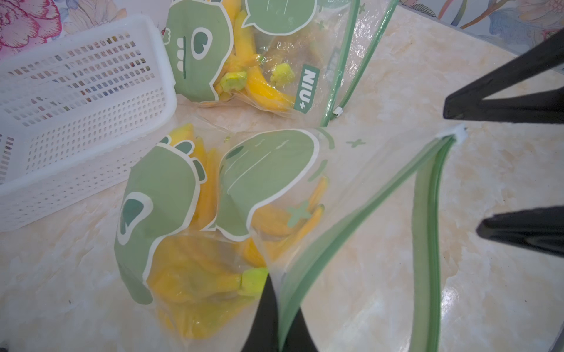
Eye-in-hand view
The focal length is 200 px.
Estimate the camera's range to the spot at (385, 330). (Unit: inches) around 8.4 inches
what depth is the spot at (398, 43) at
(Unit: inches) around 16.4 inches
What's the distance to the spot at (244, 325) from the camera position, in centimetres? around 22.4 centimetres
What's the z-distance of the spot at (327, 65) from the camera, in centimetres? around 29.1 centimetres
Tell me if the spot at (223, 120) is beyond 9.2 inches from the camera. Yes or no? yes
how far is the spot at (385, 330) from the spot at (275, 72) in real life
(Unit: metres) around 0.337 metres
